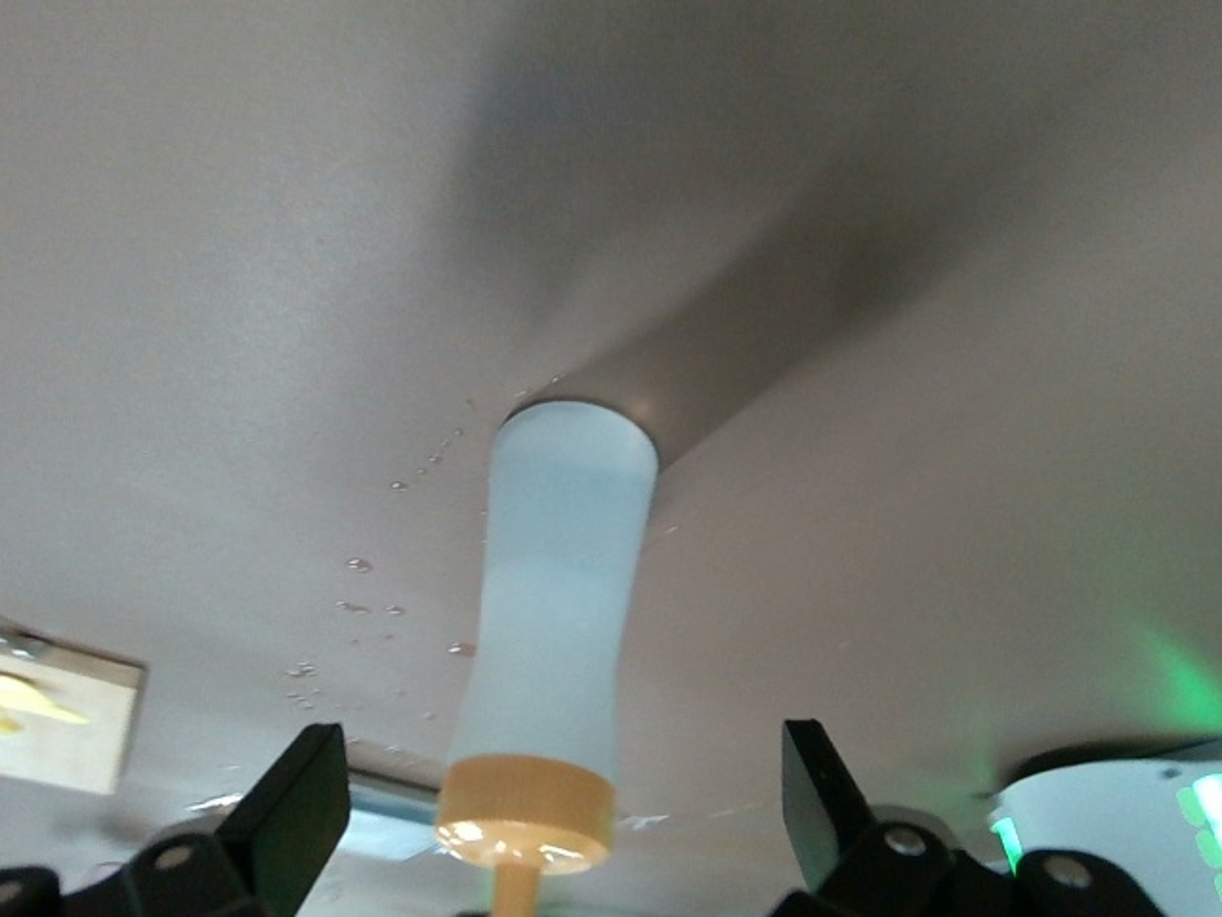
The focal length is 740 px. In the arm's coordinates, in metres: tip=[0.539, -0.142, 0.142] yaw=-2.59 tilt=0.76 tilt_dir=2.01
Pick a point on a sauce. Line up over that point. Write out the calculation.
Sauce: at (552, 614)
Spot straight below the gripper: (624, 305)
Gap right in the picture ~ -0.016 m
Gap up in the picture ~ -0.059 m
Picture right, in the arm's axes = (cos(yaw), sin(yaw)) = (cos(-2.59), sin(-2.59)) = (-0.852, -0.524)
Picture up, in the arm's axes = (-sin(yaw), cos(yaw)) = (0.524, -0.852)
Move = gap right * picture right + gap up * picture up = -0.016 * (-0.852, -0.524) + (-0.059) * (0.524, -0.852) = (-0.017, 0.059) m
New position = tip + move = (0.539, -0.142) + (-0.017, 0.059) = (0.522, -0.083) m
Length of the move = sqrt((-0.017)**2 + 0.059**2) = 0.061 m
Already lined up (within 0.02 m)? 0.061 >= 0.02, so no
